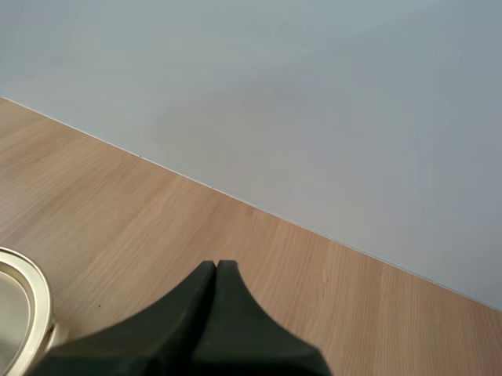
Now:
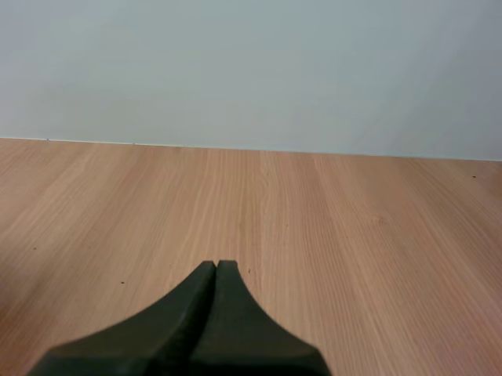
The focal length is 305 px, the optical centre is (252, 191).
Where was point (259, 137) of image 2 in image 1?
[334, 228]
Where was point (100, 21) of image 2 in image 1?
[215, 86]
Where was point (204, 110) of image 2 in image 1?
[288, 188]
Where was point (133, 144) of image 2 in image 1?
[212, 188]
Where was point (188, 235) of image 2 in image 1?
hidden
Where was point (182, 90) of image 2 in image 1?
[273, 165]
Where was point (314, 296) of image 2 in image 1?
out of view
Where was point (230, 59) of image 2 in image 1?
[332, 158]
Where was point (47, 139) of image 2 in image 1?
[140, 157]
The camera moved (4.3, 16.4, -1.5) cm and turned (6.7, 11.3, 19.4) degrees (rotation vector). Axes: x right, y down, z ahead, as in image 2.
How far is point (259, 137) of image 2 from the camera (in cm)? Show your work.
Match in image 1: (334, 228)
Lens distortion: small
With the camera's turn undone = (334, 228) rotated by (-6.7, -11.3, -19.4) degrees = (287, 243)
Shift in y = 243 - 137 = 106 px
Pixels from centre = 243 - 191 = 52 px
Depth = (focal length * move down - pixels from centre * move ahead) / shift = (305 * 16.4 - 52 * (-1.5)) / 106 = (5002 - (-78)) / 106 = 5080 / 106 = 47.9 cm
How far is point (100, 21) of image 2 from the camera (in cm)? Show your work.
Match in image 1: (215, 86)
Lens distortion: small
With the camera's turn undone = (215, 86) rotated by (-6.7, -11.3, -19.4) degrees = (127, 148)
Shift in y = 148 - 21 = 127 px
Pixels from centre = 148 - 191 = -43 px
Depth = (focal length * move down - pixels from centre * move ahead) / shift = (305 * 16.4 - (-43) * (-1.5)) / 127 = (5002 - 64.5) / 127 = 4937.5 / 127 = 38.9 cm
